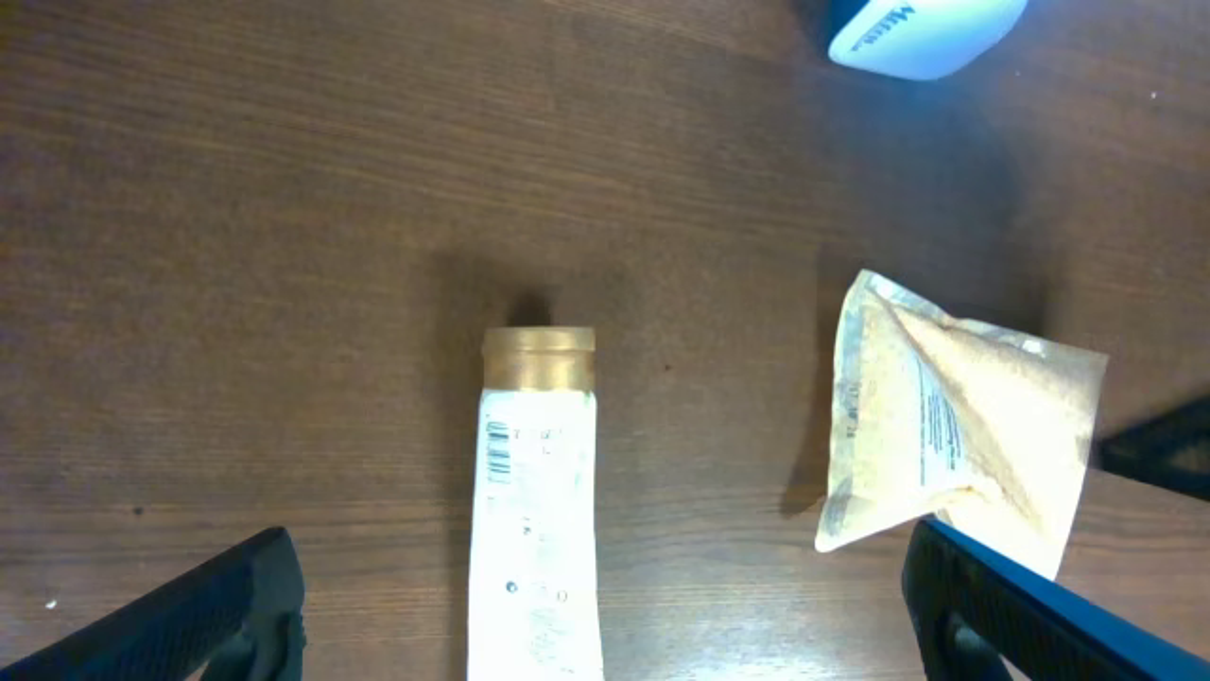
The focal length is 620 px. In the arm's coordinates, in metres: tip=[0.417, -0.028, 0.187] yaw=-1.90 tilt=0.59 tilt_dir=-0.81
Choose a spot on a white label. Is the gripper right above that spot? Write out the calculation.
White label: at (535, 630)
Going straight down, the gripper lands at: (485, 447)
Error right in the picture ≈ 0.021 m
Error up in the picture ≈ -0.074 m
Picture right, in the arm's axes = (cos(yaw), sin(yaw)) = (cos(-1.90), sin(-1.90)) = (-0.323, -0.946)
Picture up, in the arm's axes = (-sin(yaw), cos(yaw)) = (0.946, -0.323)
Move = error right · picture right + error up · picture up = 0.021 · (-0.323, -0.946) + (-0.074) · (0.946, -0.323) = (-0.077, 0.004) m
Target = tip + move = (0.417, -0.028) + (-0.077, 0.004) = (0.340, -0.024) m
Length of the move = √((-0.077)² + 0.004²) = 0.077 m
Lined up (within 0.02 m)? 0.077 ≥ 0.02, so no
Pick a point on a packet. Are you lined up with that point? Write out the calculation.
Packet: at (965, 396)
Going straight down, the gripper lands at: (485, 447)
Error right in the picture ≈ 0.271 m
Error up in the picture ≈ 0.020 m
Picture right, in the arm's axes = (cos(yaw), sin(yaw)) = (cos(-1.90), sin(-1.90)) = (-0.323, -0.946)
Picture up, in the arm's axes = (-sin(yaw), cos(yaw)) = (0.946, -0.323)
Move = error right · picture right + error up · picture up = 0.271 · (-0.323, -0.946) + 0.020 · (0.946, -0.323) = (-0.069, -0.263) m
Target = tip + move = (0.417, -0.028) + (-0.069, -0.263) = (0.348, -0.291) m
Length of the move = √((-0.069)² + (-0.263)²) = 0.272 m
Lined up (within 0.02 m)? 0.272 ≥ 0.02, so no
